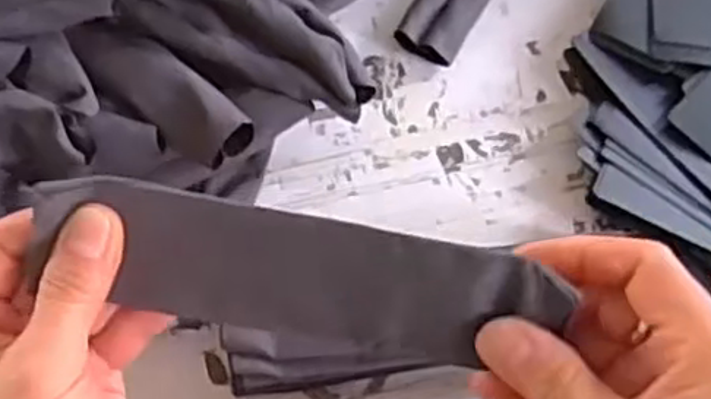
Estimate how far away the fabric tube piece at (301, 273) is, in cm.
31.1
